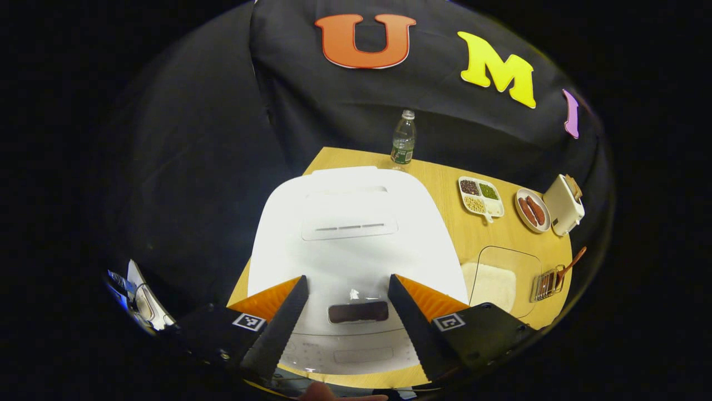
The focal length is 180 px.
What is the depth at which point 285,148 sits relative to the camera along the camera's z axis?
650mm

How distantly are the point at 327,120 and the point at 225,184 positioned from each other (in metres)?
0.452

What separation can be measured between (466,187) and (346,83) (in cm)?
49.5

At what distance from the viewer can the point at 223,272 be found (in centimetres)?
60.7

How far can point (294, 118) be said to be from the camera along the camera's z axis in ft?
1.750

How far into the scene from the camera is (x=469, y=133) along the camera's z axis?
45.9cm

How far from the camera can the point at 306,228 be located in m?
0.195

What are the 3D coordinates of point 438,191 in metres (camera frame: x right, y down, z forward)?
(0.219, -0.032, 0.429)

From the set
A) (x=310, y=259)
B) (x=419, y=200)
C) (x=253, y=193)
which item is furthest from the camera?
(x=253, y=193)

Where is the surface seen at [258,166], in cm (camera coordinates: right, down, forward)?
(-38.6, -16.2, 62.0)

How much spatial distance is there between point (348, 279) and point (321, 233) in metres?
0.065

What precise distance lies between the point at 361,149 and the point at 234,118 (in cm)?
47.3

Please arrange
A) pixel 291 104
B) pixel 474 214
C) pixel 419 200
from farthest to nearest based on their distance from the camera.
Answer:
pixel 291 104
pixel 474 214
pixel 419 200

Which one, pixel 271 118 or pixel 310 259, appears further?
pixel 271 118

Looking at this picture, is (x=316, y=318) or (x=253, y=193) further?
(x=253, y=193)

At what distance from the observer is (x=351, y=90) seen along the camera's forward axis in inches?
17.24

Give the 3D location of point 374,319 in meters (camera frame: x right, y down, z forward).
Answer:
(0.017, 0.119, 0.126)

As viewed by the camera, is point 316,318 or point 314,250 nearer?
point 316,318

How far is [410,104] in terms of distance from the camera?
17.33 inches

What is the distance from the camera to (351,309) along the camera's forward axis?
13.5 centimetres

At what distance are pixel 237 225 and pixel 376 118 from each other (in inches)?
28.05

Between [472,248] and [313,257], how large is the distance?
0.332m

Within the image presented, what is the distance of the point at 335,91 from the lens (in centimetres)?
44.6
